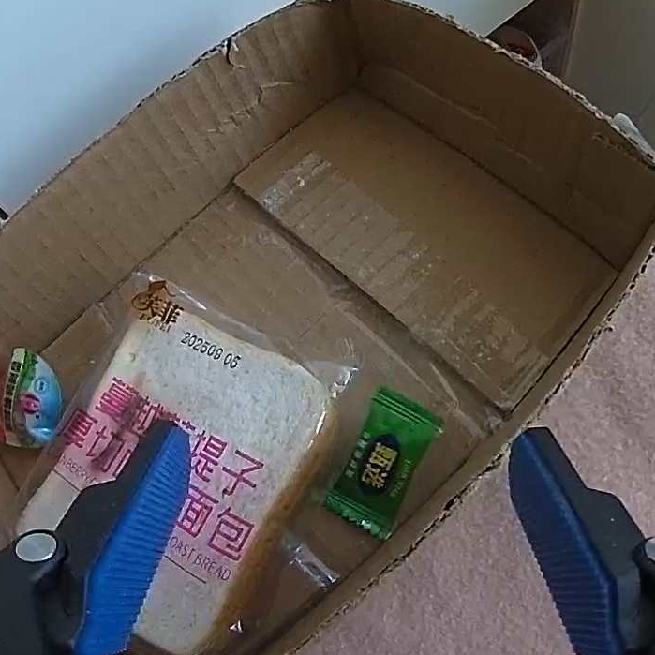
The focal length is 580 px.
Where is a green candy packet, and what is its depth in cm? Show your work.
Position in the image: (384, 463)
Endpoints: (352, 524), (413, 399)
Apparent size = √((413 - 352)² + (524 - 399)²) = 139 px
True size ≈ 4.7 cm
Distance from the camera = focal length · true size / apparent size = 580 · 4.7 / 139 = 19.6 cm
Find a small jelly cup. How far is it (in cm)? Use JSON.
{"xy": [25, 397], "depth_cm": 19.6}
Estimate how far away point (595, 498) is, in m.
0.086
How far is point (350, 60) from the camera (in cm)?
25.5
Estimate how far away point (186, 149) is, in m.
0.227
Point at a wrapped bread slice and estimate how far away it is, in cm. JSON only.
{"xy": [211, 407], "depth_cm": 16.3}
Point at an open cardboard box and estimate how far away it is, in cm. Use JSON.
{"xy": [155, 144], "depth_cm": 21.5}
